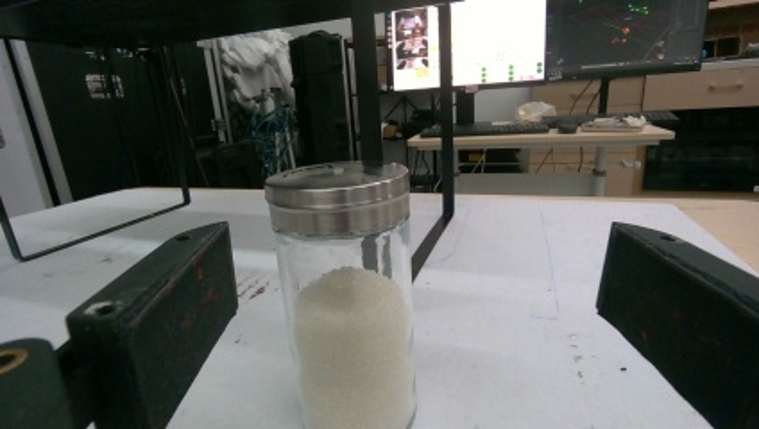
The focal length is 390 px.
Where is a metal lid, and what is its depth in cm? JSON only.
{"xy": [339, 199], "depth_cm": 11.1}
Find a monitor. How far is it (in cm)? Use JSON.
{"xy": [636, 38], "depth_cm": 133.4}
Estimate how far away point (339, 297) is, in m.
0.123
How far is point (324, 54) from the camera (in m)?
2.391
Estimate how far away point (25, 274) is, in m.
0.330
